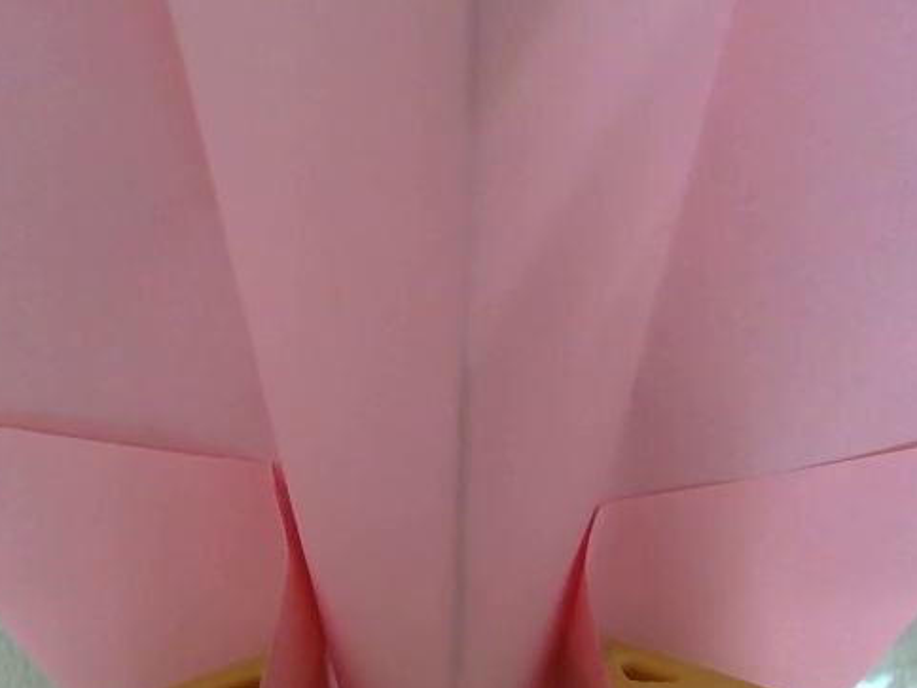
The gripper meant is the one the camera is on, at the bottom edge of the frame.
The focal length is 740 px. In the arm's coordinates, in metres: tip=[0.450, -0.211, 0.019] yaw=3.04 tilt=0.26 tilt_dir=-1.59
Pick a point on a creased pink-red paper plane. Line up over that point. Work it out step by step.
Creased pink-red paper plane: pixel (607, 283)
Going straight down, the gripper lands at: (440, 672)
Gap right in the picture ≈ 0.018 m
Gap up in the picture ≈ 0.049 m
Picture right, in the arm's axes = (cos(yaw), sin(yaw)) = (cos(3.04), sin(3.04)) = (-0.995, 0.101)
Picture up, in the arm's axes = (-sin(yaw), cos(yaw)) = (-0.101, -0.995)
Move = gap right · picture right + gap up · picture up = 0.018 · (-0.995, 0.101) + 0.049 · (-0.101, -0.995) = (-0.023, -0.047) m
Target = tip + move = (0.450, -0.211) + (-0.023, -0.047) = (0.427, -0.258) m
Length of the move = √((-0.023)² + (-0.047)²) = 0.052 m
Lined up to begin with (within 0.02 m)? 0.052 ≥ 0.02, so no
